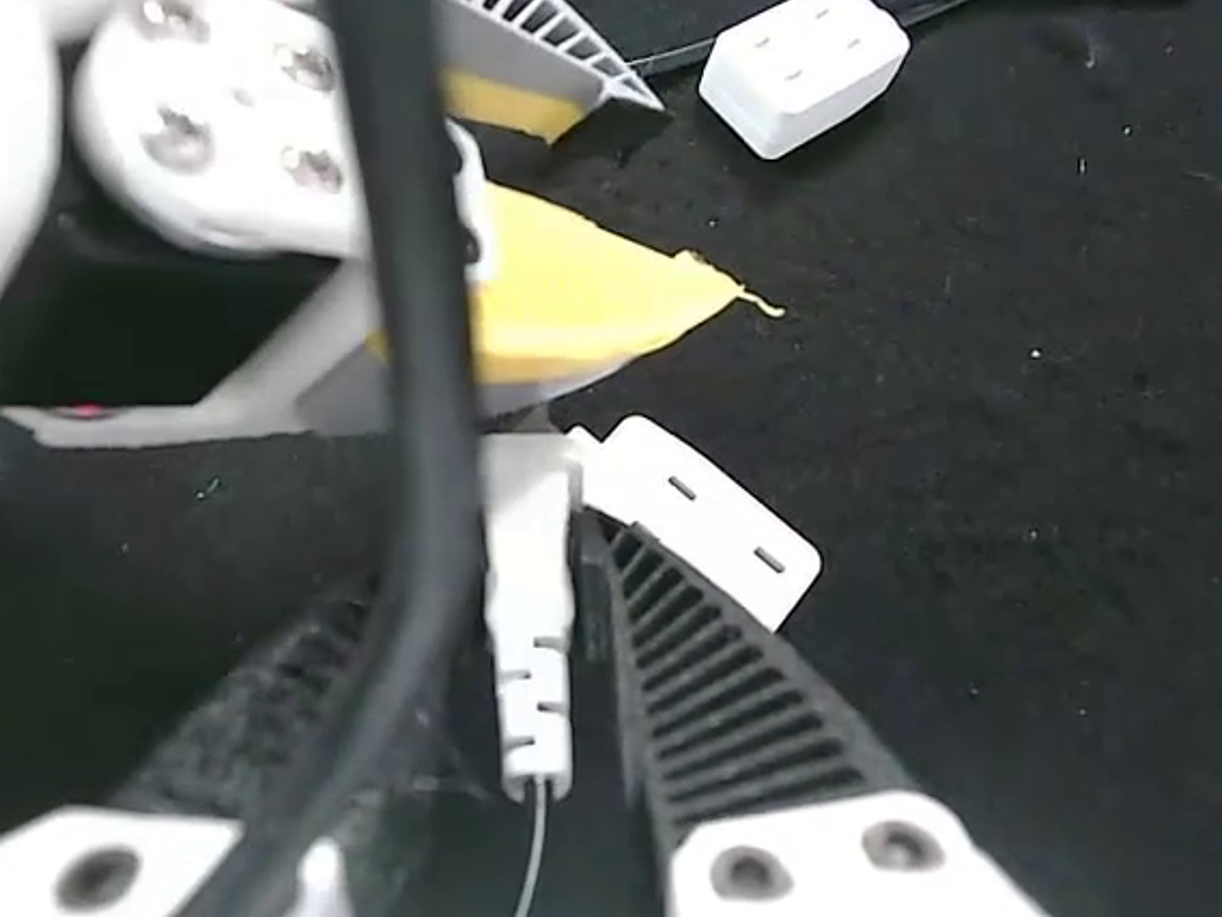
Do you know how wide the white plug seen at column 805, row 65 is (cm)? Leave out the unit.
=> 3.2
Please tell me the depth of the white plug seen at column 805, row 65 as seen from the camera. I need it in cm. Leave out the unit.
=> 23.5
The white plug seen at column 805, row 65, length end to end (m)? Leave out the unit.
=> 0.051
